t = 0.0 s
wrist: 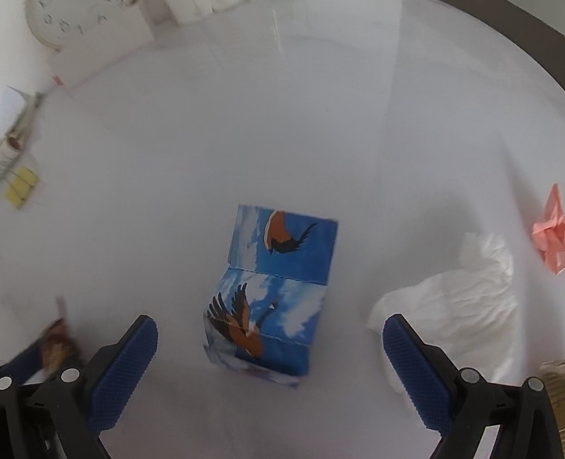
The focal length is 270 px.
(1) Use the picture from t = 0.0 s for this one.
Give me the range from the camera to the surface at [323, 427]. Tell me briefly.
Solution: Maybe 11.6 centimetres.
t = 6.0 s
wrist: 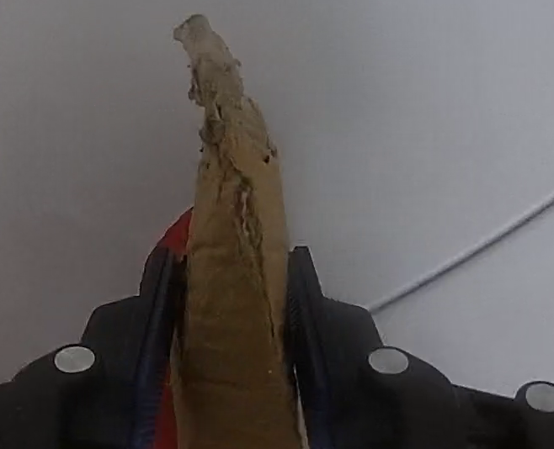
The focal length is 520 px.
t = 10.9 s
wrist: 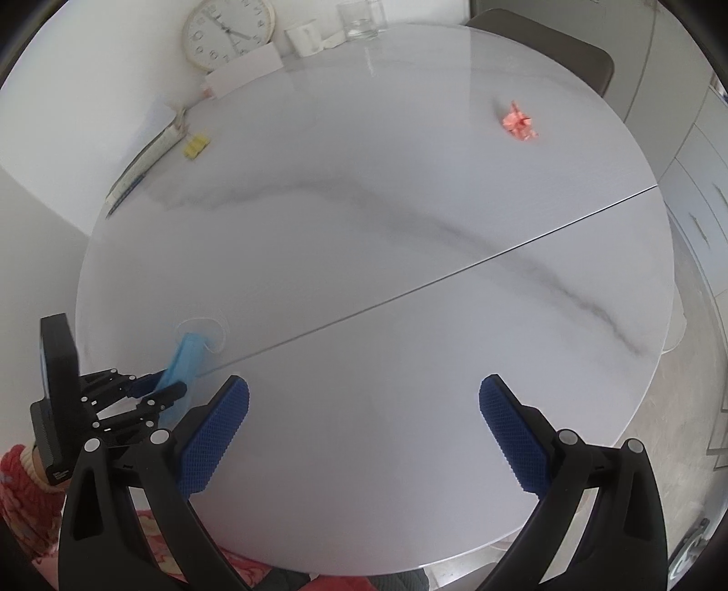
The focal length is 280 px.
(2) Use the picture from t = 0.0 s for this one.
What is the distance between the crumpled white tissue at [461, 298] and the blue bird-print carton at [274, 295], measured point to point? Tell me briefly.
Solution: I'd say 9.8 centimetres.
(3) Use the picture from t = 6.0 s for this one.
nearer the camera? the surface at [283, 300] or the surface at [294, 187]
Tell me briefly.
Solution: The surface at [283, 300], I think.
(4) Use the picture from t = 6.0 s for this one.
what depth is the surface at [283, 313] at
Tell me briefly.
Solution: Depth: 10.2 centimetres.
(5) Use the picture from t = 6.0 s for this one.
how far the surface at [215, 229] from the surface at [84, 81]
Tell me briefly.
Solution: Best guess: 8.2 centimetres.
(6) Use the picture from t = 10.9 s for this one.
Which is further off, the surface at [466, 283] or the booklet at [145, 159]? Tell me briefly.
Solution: Looks like the booklet at [145, 159].
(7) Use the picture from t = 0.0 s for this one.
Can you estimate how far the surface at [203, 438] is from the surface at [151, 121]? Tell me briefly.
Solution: My estimate is 27.2 centimetres.
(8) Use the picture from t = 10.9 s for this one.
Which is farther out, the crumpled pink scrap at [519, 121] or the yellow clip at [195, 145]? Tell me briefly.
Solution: That would be the yellow clip.
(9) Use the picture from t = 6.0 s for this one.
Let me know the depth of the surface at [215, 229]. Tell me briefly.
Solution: The camera is 10.1 centimetres from the surface at [215, 229].
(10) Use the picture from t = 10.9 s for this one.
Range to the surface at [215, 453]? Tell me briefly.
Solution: Estimated at 7.4 centimetres.
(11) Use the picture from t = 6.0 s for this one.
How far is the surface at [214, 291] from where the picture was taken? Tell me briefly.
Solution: Looks like 10.0 centimetres.
